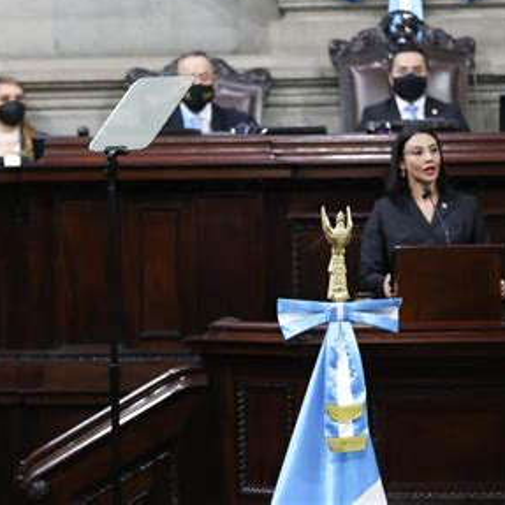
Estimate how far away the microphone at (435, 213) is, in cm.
1328.2
